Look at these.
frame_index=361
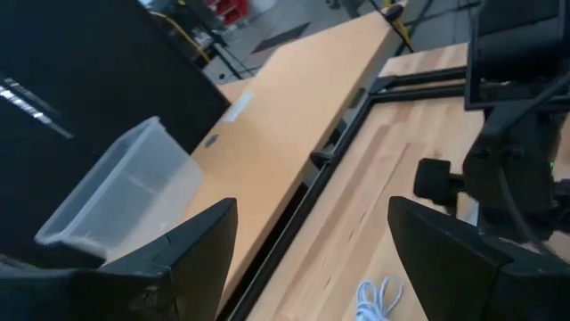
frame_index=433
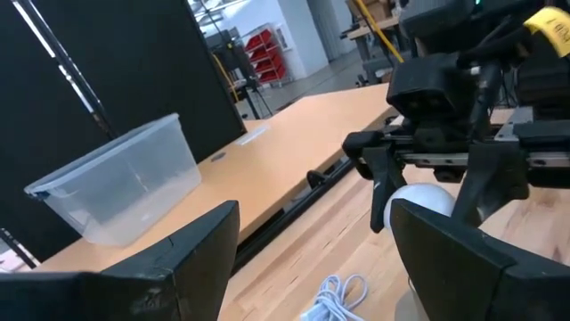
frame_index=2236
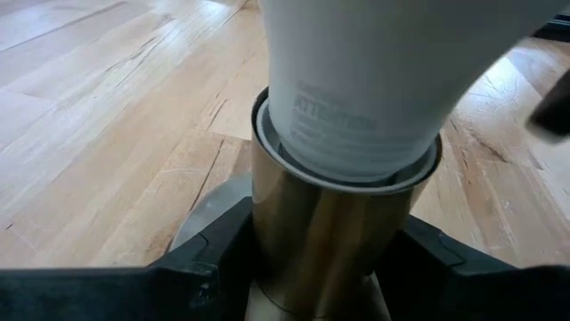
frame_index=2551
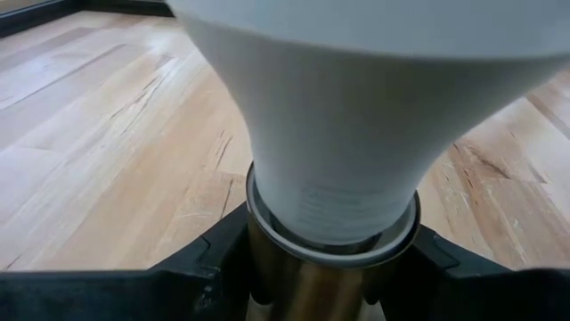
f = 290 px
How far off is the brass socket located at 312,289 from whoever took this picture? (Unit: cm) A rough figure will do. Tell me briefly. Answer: Close to 7 centimeters.
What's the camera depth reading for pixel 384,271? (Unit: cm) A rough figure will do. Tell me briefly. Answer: Approximately 7 centimeters.
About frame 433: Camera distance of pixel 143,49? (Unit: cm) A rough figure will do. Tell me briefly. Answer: Estimated at 123 centimeters.
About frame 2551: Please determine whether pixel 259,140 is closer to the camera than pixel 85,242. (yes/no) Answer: Yes
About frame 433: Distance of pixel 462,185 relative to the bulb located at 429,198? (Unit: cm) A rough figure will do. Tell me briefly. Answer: Roughly 3 centimeters in a straight line.
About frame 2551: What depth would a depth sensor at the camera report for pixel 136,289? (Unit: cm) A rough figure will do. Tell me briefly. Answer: Pixel 136,289 sits about 4 centimeters away.
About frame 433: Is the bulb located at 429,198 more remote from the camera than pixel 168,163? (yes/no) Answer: No
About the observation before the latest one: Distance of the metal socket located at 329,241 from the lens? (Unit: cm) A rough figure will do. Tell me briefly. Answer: The metal socket located at 329,241 sits about 7 centimeters away.
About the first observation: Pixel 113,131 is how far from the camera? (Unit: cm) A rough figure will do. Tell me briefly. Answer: That's 118 centimeters.
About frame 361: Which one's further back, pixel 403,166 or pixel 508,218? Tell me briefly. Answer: Looks like pixel 403,166.
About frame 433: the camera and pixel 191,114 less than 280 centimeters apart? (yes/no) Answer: Yes
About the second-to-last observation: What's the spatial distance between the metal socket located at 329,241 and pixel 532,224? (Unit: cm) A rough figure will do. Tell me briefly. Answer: They're about 14 centimeters apart.
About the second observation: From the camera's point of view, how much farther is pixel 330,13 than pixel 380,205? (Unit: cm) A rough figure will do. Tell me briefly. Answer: Estimated 580 centimeters.
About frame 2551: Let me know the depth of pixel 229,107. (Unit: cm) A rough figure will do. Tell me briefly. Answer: Somewhere near 24 centimeters.
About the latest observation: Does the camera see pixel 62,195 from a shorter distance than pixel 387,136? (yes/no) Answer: No
